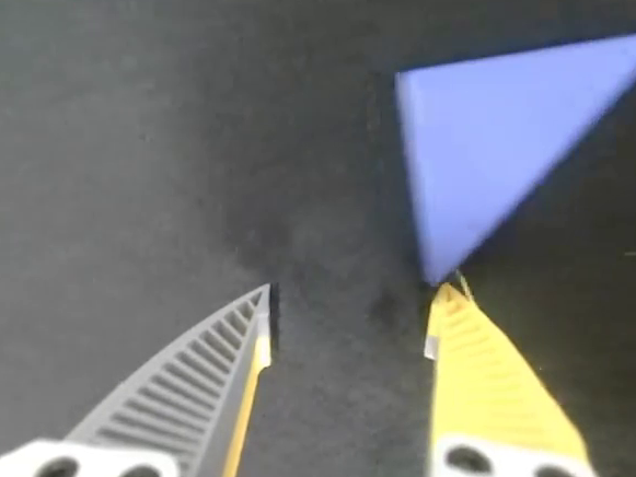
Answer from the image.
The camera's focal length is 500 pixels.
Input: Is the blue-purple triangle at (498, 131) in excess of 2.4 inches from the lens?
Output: yes
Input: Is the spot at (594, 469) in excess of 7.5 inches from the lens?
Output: no
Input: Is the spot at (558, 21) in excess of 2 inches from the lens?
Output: yes
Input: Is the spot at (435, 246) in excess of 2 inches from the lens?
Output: yes
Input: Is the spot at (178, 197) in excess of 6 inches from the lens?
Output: no
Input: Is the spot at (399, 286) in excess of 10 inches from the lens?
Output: no
